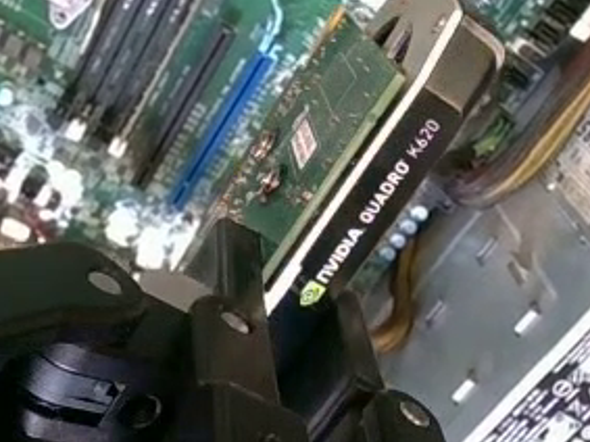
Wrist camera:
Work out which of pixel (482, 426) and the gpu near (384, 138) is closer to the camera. gpu near (384, 138)
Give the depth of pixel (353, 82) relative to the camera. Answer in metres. 0.158
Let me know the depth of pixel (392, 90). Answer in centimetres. 14.1
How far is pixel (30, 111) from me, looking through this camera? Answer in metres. 0.398
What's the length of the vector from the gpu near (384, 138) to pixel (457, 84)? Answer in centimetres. 1.4
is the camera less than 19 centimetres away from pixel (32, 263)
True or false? true
